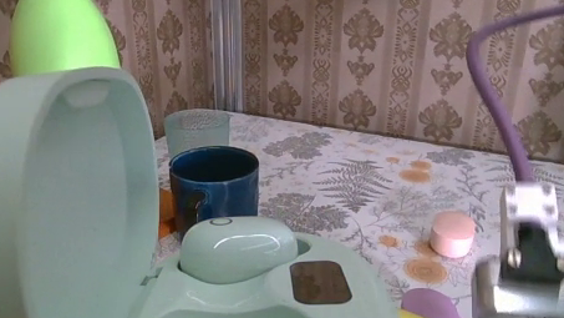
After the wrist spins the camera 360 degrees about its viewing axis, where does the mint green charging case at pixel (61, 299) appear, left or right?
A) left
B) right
A
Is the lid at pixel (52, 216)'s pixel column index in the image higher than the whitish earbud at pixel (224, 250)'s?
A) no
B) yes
A
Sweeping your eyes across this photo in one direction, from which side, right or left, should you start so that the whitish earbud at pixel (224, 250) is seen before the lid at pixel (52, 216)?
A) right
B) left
A
